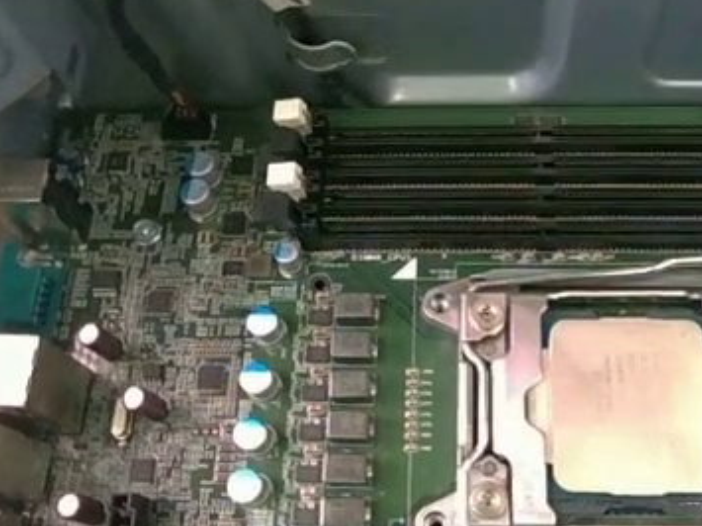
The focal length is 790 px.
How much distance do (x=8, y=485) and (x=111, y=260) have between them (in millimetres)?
66

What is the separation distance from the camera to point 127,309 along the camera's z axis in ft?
0.712

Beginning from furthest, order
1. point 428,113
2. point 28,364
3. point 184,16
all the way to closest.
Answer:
1. point 428,113
2. point 184,16
3. point 28,364

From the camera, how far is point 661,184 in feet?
0.688

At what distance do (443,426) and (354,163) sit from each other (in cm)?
7.6

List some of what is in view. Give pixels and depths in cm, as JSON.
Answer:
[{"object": "socket", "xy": [461, 513], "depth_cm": 18.1}]

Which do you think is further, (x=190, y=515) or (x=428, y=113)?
(x=428, y=113)

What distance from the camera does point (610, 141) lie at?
214 millimetres

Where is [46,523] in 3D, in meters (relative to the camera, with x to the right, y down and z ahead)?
(-0.073, 0.063, 0.195)

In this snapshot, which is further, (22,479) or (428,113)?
(428,113)

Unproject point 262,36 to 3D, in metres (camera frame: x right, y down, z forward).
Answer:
(-0.023, -0.059, 0.213)

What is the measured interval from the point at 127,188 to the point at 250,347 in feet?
0.204

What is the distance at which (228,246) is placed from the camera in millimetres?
221

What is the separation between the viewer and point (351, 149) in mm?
224

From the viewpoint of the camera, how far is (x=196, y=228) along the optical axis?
225mm

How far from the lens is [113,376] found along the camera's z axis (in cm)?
20.9

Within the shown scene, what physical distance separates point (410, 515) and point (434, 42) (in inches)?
4.87

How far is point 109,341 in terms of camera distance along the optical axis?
0.679ft
